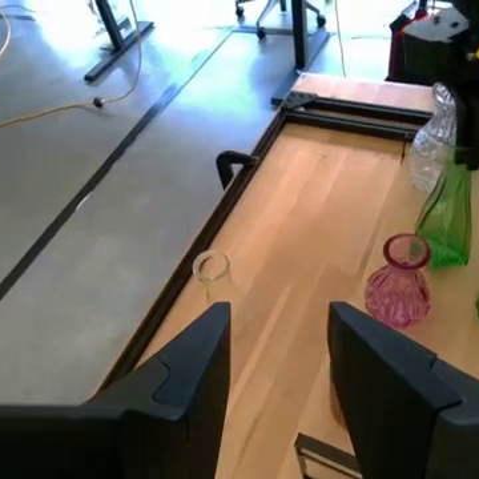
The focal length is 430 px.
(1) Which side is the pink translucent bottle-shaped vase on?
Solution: Right
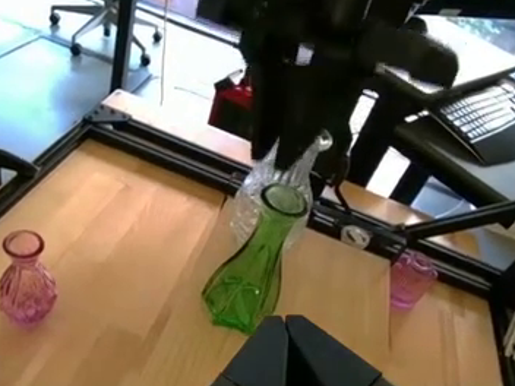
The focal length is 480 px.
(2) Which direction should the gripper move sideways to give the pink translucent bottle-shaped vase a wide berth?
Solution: Right
